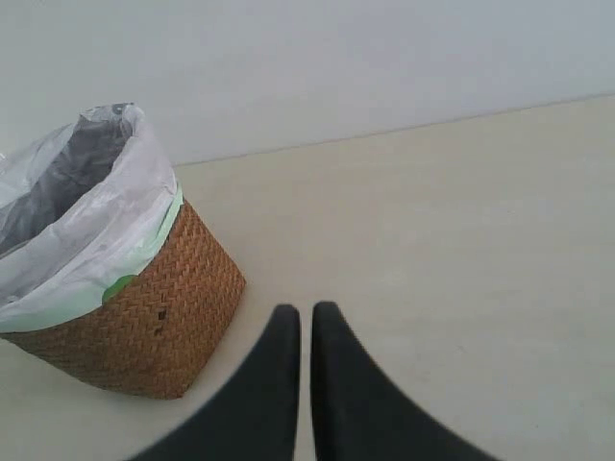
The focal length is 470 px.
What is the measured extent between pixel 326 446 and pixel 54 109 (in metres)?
0.941

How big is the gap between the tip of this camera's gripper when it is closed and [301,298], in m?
0.430

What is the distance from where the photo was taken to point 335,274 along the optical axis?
0.549 m

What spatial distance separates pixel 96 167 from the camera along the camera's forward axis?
562 mm

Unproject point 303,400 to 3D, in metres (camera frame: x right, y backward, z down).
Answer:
(-0.001, -0.111, 0.044)

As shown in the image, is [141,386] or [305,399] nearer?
[305,399]

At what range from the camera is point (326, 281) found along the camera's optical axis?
1.794ft

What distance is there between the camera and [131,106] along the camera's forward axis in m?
0.487

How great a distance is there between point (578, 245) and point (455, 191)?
14.8 centimetres

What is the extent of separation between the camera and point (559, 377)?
38.1 centimetres

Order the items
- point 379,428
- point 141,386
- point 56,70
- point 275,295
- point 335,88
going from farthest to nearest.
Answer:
point 56,70
point 335,88
point 275,295
point 141,386
point 379,428

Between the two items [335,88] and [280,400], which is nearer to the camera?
[280,400]

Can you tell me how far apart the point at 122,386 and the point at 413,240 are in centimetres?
34.7

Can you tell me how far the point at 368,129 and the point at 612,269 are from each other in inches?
15.12

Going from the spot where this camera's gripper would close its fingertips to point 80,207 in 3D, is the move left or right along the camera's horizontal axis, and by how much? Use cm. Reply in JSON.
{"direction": "left", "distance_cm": 17.0}

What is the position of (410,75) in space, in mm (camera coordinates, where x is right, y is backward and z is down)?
(140, -636, -181)

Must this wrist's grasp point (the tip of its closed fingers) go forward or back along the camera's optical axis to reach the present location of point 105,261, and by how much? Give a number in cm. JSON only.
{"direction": "forward", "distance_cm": 27.0}

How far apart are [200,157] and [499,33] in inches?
20.74

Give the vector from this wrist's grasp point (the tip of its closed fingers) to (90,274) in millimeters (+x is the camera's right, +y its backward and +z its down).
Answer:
(-174, -267, 20)

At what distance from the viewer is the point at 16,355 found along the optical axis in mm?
663

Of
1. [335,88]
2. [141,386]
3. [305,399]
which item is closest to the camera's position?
[305,399]

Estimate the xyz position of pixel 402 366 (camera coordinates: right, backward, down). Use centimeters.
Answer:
(8.9, -43.9, 14.4)

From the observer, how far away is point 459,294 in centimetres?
46.8

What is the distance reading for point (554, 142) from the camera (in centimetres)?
56.1

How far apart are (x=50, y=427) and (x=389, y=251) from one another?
0.437 m

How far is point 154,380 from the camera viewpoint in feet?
1.571

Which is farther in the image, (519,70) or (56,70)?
(56,70)
